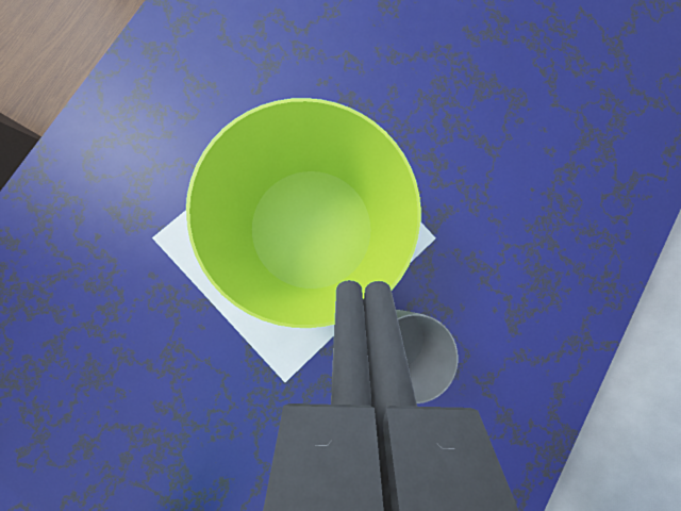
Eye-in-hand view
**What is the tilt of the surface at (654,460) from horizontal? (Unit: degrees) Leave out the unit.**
90

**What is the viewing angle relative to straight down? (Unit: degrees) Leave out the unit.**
5

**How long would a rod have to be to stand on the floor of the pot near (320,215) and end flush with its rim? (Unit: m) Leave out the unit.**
0.100

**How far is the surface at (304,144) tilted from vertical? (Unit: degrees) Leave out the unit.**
14

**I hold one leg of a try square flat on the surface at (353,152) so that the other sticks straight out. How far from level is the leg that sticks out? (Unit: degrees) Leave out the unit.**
13

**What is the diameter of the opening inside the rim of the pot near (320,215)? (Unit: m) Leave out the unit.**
0.201

